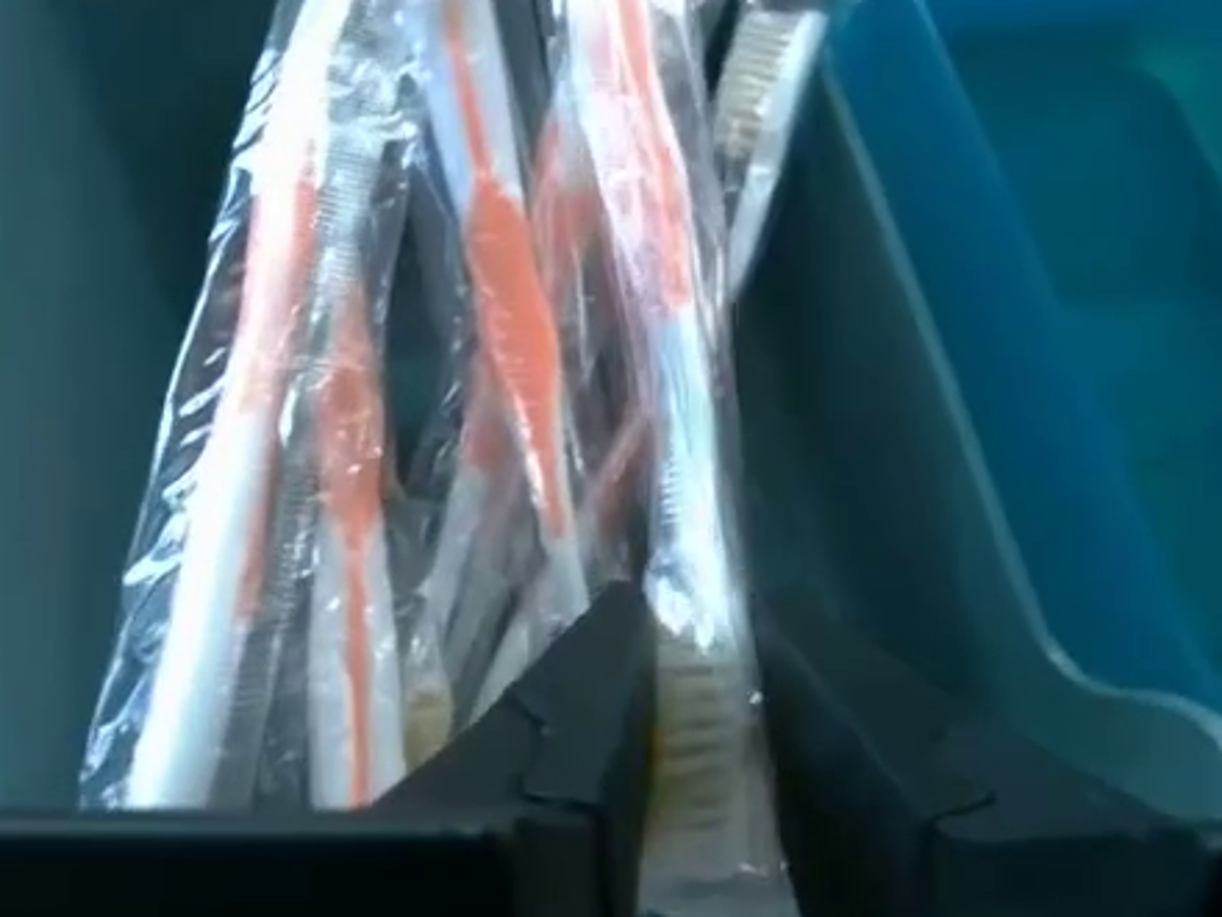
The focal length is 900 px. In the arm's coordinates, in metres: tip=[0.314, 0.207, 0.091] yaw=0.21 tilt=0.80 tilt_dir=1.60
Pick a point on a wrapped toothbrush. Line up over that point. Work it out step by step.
Wrapped toothbrush: pixel (684, 698)
Spot straight below the gripper: (691, 633)
Gap right in the picture ≈ -0.004 m
Gap up in the picture ≈ -0.011 m
Picture right, in the arm's axes = (cos(yaw), sin(yaw)) = (cos(0.21), sin(0.21)) = (0.978, 0.208)
Picture up, in the arm's axes = (-sin(yaw), cos(yaw)) = (-0.208, 0.978)
Move = gap right × picture right + gap up × picture up = -0.004 × (0.978, 0.208) + (-0.011) × (-0.208, 0.978) = (-0.002, -0.012) m
Goal = tip + move = (0.314, 0.207) + (-0.002, -0.012) = (0.312, 0.195) m
Distance to move = √((-0.002)² + (-0.012)²) = 0.012 m
Already lined up (within 0.02 m)? 0.012 < 0.02, so yes
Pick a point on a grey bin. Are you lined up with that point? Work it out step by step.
Grey bin: pixel (51, 387)
Spot straight below the gripper: (691, 633)
Gap right in the picture ≈ -0.085 m
Gap up in the picture ≈ 0.033 m
Picture right, in the arm's axes = (cos(yaw), sin(yaw)) = (cos(0.21), sin(0.21)) = (0.978, 0.208)
Picture up, in the arm's axes = (-sin(yaw), cos(yaw)) = (-0.208, 0.978)
Move = gap right × picture right + gap up × picture up = -0.085 × (0.978, 0.208) + 0.033 × (-0.208, 0.978) = (-0.090, 0.015) m
Goal = tip + move = (0.314, 0.207) + (-0.090, 0.015) = (0.224, 0.222) m
Distance to move = √((-0.090)² + 0.015²) = 0.091 m
Lined up (within 0.02 m)? 0.091 ≥ 0.02, so no
